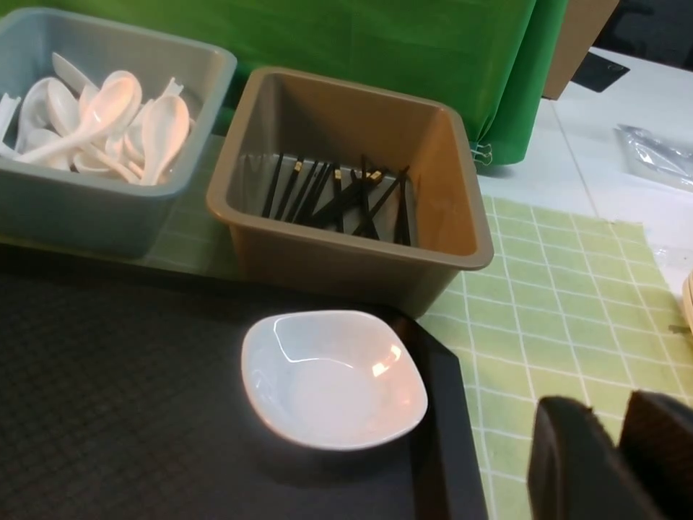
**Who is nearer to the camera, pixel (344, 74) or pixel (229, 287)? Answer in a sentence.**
Of pixel (344, 74) and pixel (229, 287), nearest the camera position is pixel (229, 287).

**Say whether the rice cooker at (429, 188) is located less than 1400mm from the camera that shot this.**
I can't spot any rice cooker.

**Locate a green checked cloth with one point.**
(541, 289)

